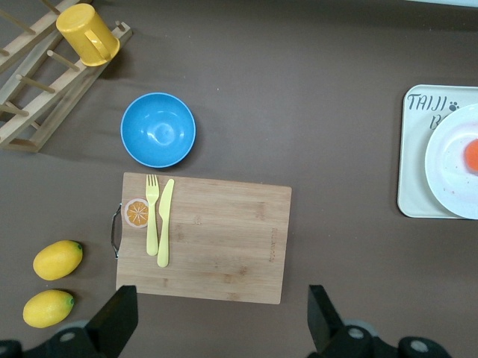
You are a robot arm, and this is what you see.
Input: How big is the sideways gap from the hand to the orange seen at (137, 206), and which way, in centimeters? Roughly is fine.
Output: 19 left
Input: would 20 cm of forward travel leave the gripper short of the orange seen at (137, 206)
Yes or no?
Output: yes
